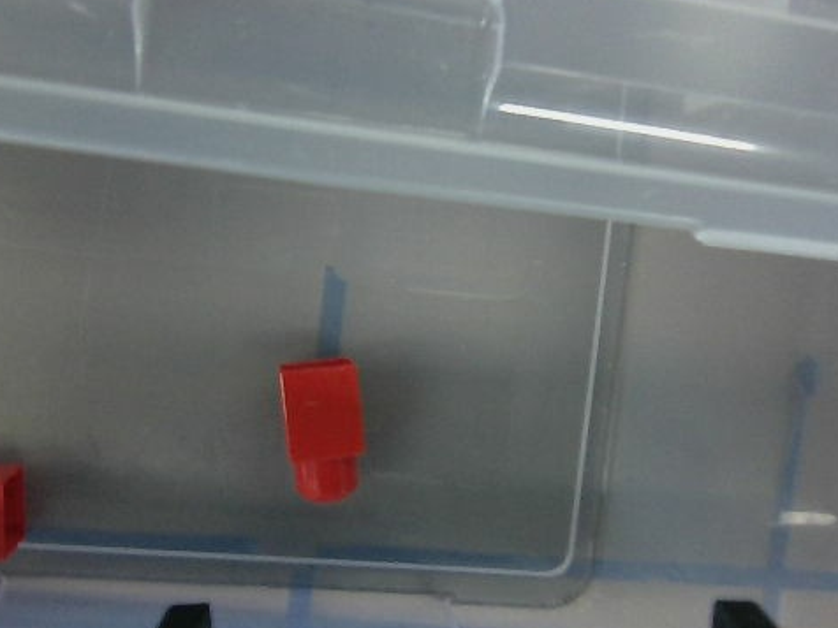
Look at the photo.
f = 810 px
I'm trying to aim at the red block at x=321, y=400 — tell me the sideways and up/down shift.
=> Left: 4.5 cm, up: 0.7 cm.
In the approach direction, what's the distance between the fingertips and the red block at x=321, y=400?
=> 16.9 cm.
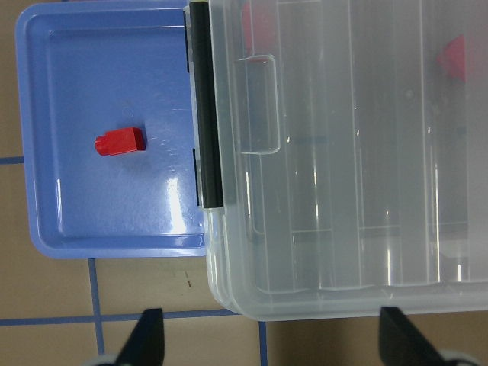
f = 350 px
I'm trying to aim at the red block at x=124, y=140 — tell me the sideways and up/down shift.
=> Left: 17.0 cm, up: 8.2 cm.
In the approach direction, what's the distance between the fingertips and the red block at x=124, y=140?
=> 30.6 cm.
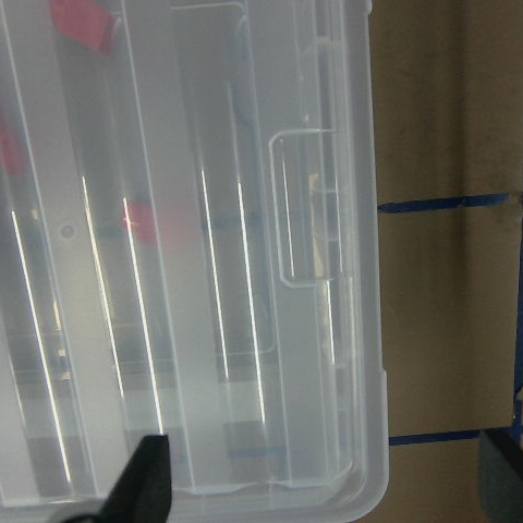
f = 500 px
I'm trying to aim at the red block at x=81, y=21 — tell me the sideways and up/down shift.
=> Left: 14.2 cm, up: 19.6 cm.
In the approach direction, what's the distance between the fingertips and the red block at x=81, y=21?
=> 17.9 cm.
